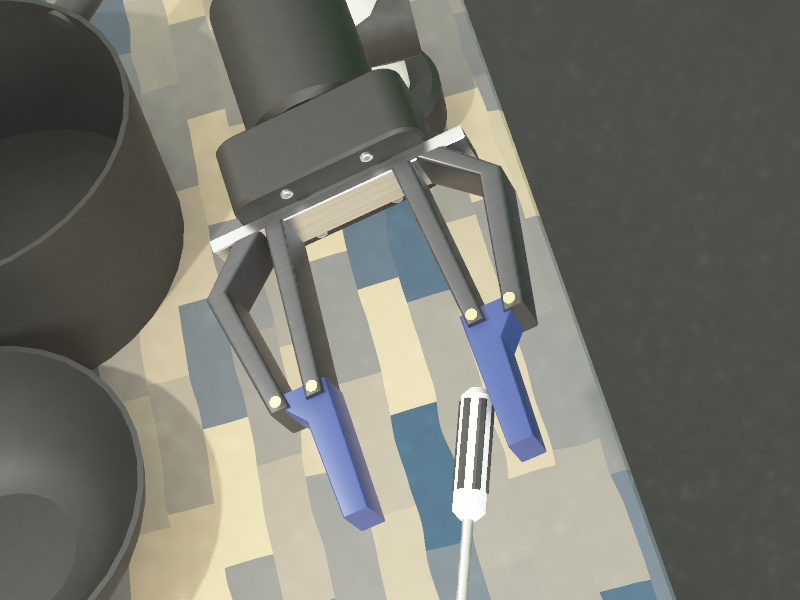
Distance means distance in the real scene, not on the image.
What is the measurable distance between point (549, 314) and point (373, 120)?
0.950 ft

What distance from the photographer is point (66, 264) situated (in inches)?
33.84

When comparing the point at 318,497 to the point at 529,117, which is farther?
the point at 529,117

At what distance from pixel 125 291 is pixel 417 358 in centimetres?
16.3

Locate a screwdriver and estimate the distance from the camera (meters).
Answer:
(471, 472), 0.591 meters

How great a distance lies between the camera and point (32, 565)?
2.830 ft

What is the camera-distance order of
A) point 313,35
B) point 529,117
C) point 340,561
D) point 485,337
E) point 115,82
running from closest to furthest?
point 485,337
point 313,35
point 340,561
point 115,82
point 529,117

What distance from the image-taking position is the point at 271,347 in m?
0.918

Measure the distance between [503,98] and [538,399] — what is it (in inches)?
39.54

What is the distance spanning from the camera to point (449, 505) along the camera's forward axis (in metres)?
0.845

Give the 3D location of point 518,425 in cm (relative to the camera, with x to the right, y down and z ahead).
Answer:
(4.2, 4.4, 58.7)

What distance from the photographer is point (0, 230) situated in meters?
0.993

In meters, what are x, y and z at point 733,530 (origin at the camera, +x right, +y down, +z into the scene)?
(0.301, 0.208, 1.507)

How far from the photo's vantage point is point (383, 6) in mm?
884

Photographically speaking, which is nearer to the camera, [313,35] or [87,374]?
[313,35]

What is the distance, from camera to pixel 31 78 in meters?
0.993

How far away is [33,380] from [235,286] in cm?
26.7

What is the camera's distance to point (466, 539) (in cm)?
58.6
